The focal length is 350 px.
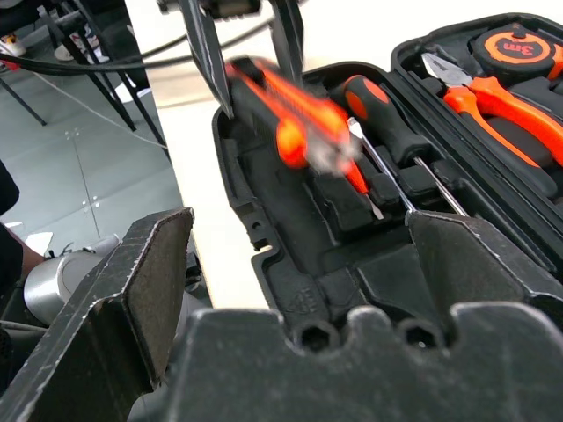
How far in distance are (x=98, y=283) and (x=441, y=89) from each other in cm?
26.3

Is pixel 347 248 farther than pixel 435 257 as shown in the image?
Yes

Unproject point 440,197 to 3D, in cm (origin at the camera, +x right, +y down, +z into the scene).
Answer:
(9.7, -0.7, 20.9)

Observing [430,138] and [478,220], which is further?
[430,138]

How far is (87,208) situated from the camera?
126.7 cm

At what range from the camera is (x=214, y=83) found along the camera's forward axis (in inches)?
7.40

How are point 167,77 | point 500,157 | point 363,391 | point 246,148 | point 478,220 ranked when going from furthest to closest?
point 167,77
point 246,148
point 500,157
point 478,220
point 363,391

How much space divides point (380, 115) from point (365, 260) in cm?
10.9

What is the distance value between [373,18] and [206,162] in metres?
0.246

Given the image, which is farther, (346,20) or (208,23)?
(346,20)

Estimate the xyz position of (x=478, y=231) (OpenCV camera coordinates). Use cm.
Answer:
(4.2, 0.5, 7.3)

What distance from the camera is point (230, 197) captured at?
21.0 cm

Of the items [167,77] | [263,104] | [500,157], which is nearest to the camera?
[263,104]

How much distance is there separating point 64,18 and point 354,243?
0.944m

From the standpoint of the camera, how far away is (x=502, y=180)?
0.651ft

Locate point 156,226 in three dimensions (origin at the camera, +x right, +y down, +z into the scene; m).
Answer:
(-0.026, 0.004, 0.075)

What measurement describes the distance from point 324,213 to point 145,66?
0.828ft

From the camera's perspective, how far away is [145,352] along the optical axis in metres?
0.064

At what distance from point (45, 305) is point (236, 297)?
244mm

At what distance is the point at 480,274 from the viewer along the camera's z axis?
69 millimetres

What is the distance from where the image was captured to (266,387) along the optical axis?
0.043m

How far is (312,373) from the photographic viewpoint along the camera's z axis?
4.5 centimetres

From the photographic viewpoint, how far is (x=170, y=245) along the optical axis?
3.24 inches
